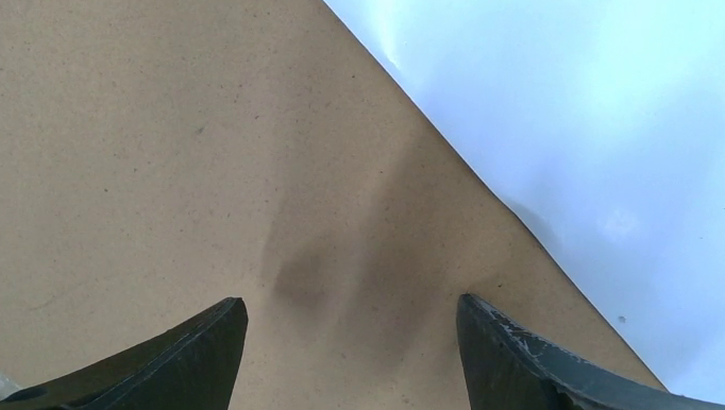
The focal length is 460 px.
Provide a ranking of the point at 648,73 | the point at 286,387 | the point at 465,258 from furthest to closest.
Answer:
the point at 286,387 > the point at 465,258 > the point at 648,73

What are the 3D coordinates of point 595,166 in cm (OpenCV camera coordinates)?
(6.7, -1.1, 13.0)

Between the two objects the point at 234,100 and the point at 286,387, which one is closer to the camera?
the point at 234,100

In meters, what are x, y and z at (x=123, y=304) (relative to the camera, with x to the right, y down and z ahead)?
(-0.094, 0.039, 0.180)

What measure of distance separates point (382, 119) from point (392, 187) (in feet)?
0.070

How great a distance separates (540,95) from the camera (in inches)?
5.06

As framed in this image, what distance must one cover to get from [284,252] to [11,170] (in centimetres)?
11.1

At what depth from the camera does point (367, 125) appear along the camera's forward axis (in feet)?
0.465

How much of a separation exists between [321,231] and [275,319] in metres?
0.040

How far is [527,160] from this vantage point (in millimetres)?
134

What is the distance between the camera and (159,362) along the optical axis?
0.089 metres

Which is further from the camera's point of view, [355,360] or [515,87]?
[355,360]

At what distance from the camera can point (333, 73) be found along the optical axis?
0.459 ft

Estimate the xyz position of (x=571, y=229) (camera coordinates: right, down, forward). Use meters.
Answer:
(0.063, 0.008, 0.136)

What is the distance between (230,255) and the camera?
0.164m

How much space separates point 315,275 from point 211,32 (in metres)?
0.085

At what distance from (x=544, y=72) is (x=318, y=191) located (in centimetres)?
7.6

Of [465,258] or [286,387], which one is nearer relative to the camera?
[465,258]

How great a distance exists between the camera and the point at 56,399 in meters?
0.067

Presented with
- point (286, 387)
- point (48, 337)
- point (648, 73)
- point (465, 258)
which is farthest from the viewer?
point (48, 337)

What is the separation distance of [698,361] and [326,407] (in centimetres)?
12.8

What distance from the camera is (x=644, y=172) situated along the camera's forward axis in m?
0.127

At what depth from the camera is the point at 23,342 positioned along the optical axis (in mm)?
198
